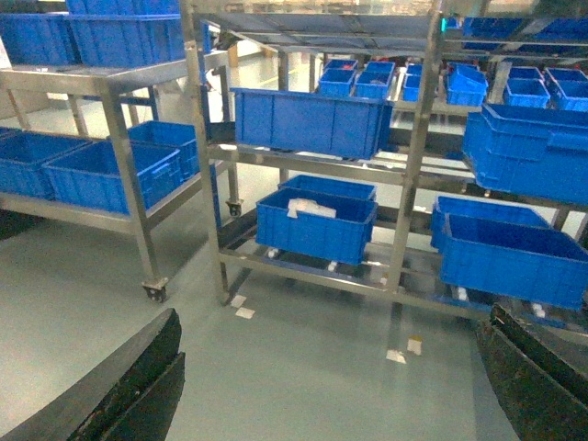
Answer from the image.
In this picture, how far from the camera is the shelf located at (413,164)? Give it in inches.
39.0 in
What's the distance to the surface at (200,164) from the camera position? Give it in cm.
121.9 cm
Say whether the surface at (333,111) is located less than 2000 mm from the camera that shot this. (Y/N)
Y
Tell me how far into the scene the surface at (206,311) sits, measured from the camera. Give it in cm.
152.8 cm
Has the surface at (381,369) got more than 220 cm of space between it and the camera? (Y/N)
N
